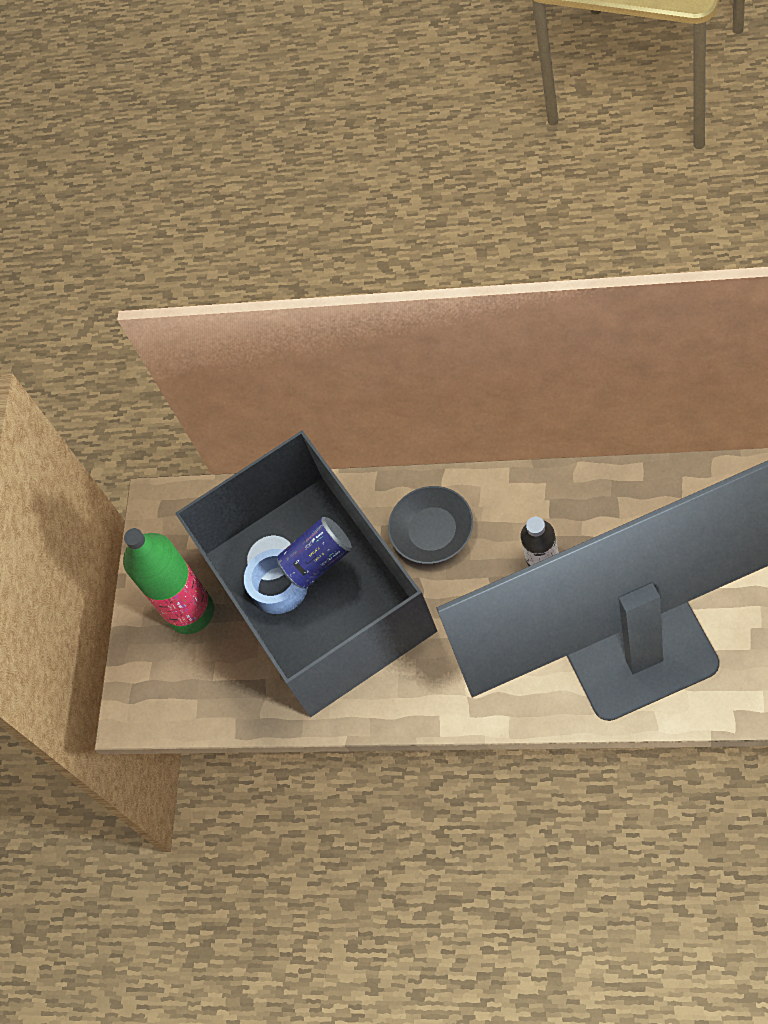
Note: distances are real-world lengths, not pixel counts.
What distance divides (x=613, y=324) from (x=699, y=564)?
66.0 cm

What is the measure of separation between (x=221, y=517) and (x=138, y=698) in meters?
0.345

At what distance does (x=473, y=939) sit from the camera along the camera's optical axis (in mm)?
3017

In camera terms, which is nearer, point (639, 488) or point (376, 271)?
point (639, 488)

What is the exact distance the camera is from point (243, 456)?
10.795ft

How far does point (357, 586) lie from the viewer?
2.638 metres

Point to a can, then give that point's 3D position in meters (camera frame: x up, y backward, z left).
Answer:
[314, 552], at (-0.068, -2.528, 0.116)

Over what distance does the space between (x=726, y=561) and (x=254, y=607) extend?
32.93 inches

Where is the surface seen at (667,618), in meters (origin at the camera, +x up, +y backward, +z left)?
(-0.176, -2.502, -0.469)

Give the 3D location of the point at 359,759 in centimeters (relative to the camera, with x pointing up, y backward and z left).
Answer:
(-52.7, -322.6, 5.2)

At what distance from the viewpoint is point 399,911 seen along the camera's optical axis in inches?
120.79

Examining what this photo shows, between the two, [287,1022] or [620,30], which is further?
[620,30]

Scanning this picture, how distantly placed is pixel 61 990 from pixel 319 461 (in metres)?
1.314

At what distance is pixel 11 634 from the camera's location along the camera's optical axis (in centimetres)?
247.7

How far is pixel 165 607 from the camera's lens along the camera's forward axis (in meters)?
2.552

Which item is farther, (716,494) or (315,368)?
(315,368)

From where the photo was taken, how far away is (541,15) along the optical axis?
354.2 centimetres

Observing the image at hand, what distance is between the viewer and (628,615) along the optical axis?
224.8 cm
